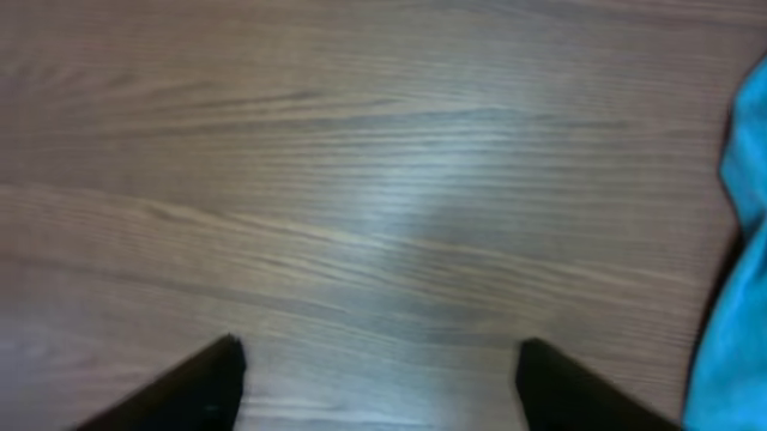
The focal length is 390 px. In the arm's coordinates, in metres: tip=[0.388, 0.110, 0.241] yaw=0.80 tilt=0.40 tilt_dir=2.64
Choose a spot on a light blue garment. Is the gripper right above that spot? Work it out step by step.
Light blue garment: at (728, 384)
Where the gripper would land: (413, 241)
Offset right in the picture: about 0.245 m
Offset up in the picture: about -0.105 m
Picture right, in the arm's axes = (cos(yaw), sin(yaw)) = (cos(0.80), sin(0.80)) = (0.697, 0.717)
Picture up, in the arm's axes = (-sin(yaw), cos(yaw)) = (-0.717, 0.697)
Move = offset right * picture right + offset up * picture up = 0.245 * (0.697, 0.717) + (-0.105) * (-0.717, 0.697) = (0.246, 0.102) m
New position = tip + move = (0.388, 0.110) + (0.246, 0.102) = (0.634, 0.212) m
Distance to move = sqrt(0.246^2 + 0.102^2) = 0.266 m
Lined up (within 0.02 m)? 0.266 >= 0.02, so no
